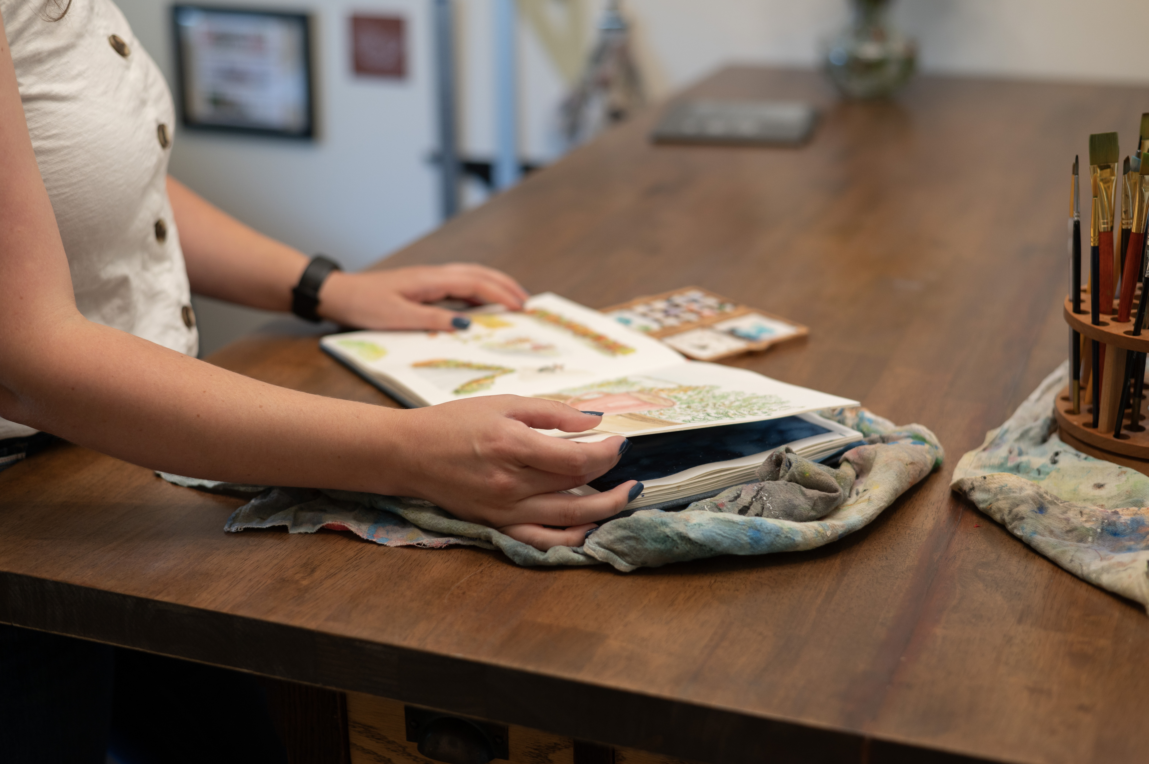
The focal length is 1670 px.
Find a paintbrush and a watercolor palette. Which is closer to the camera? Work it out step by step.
Paintbrush: pixel (1105, 270), depth ≈ 106.3 cm
Watercolor palette: pixel (706, 323), depth ≈ 134.4 cm
Compare the depths: 106.3 < 134.4
Closer: paintbrush
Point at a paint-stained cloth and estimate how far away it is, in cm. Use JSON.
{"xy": [643, 534], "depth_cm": 98.1}
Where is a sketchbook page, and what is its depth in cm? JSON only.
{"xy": [505, 352], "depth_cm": 124.9}
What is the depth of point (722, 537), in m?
0.98
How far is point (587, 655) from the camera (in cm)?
91.5
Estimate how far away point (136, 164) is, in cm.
115.8
